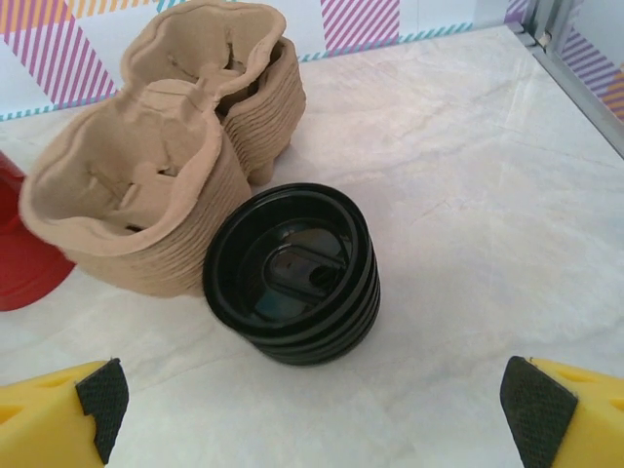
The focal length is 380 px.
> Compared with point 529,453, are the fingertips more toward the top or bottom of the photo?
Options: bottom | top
top
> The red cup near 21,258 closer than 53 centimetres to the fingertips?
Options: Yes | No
Yes
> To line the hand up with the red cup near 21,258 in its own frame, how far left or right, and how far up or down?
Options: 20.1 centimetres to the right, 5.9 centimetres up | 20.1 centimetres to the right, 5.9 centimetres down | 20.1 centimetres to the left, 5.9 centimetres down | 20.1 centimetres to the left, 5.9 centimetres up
20.1 centimetres to the left, 5.9 centimetres down
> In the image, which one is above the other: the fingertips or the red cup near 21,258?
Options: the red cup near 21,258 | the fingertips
the red cup near 21,258
